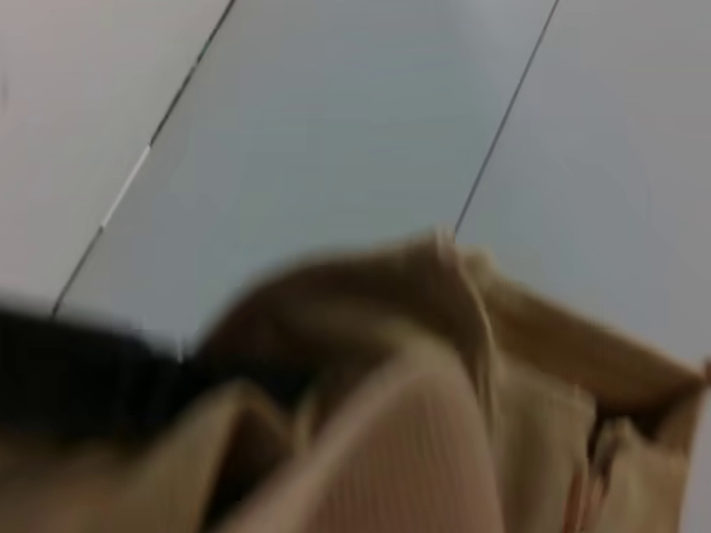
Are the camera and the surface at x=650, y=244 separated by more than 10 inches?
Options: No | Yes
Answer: Yes
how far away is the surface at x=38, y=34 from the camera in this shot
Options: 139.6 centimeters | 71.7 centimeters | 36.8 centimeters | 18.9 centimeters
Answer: 71.7 centimeters
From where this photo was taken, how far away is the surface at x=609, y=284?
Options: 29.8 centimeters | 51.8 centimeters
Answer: 51.8 centimeters
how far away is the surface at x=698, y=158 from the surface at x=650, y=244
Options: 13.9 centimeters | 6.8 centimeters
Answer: 6.8 centimeters
